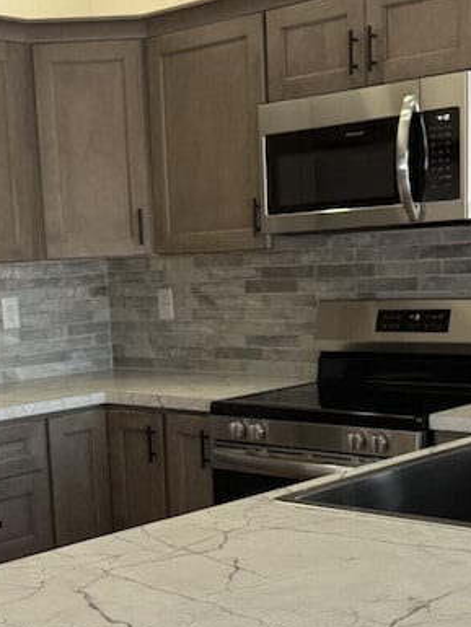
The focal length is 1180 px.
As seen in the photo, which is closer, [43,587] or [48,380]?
[43,587]

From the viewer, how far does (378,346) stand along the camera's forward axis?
13.0 ft

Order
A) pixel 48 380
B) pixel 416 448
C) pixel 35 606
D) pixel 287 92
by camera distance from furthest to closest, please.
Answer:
pixel 48 380 > pixel 287 92 > pixel 416 448 > pixel 35 606

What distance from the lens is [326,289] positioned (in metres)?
4.16

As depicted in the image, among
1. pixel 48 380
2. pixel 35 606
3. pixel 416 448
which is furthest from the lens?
pixel 48 380

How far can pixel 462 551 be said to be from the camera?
167 cm

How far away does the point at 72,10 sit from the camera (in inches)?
183

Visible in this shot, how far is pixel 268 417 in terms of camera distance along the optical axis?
3546 millimetres

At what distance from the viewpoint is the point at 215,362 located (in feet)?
14.8

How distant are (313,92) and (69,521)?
160cm

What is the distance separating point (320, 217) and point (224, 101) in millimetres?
577

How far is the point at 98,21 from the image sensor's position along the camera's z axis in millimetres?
4208

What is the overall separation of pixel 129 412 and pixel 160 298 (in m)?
0.82

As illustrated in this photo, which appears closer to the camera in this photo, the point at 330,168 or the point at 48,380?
the point at 330,168

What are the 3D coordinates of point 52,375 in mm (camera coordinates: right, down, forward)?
(-723, 244, 4662)

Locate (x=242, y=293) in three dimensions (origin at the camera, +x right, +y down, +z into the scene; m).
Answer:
(0.02, -0.07, 4.42)

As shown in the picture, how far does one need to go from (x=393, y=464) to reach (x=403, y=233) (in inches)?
69.6

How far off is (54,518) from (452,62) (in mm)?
1886

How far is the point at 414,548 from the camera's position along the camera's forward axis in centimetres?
169

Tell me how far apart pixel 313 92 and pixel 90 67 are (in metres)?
0.90

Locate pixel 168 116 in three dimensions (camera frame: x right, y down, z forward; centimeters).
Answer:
(-23, -67, 417)

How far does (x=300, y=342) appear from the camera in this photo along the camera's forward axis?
4250 millimetres

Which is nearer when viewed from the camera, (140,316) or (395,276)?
(395,276)
